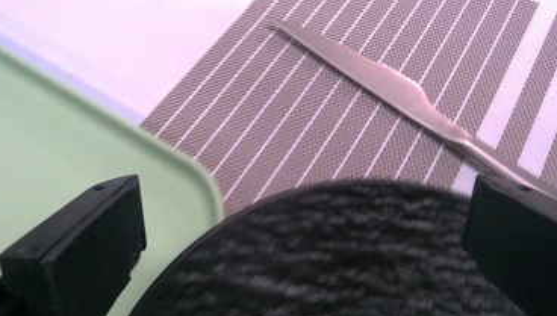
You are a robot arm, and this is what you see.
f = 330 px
**The black plate located at x=344, y=272 and the metal knife located at x=398, y=99: how much farther off is the second one? No need to be exact.**
51 mm

**How much further from the camera does the surface at x=538, y=55 appear to be than the surface at x=64, y=195? No need to be exact.**
40 mm

**Relative to the camera, is the surface at x=226, y=18 farther off than the surface at x=441, y=154?**
yes

**Which of the surface at x=99, y=171 and the surface at x=271, y=52 is at the front, depth-wise?**
the surface at x=99, y=171

**How far from the camera would you say the surface at x=156, y=156 is? No need to be exact.**
160 mm

**Estimate the distance that separates the metal knife located at x=398, y=99 and the black plate located at x=344, y=272. No need to be exact.**
101 mm

**What's the spatial distance between the surface at x=64, y=195 and the surface at x=156, y=156? No need to be exact.**
48 mm

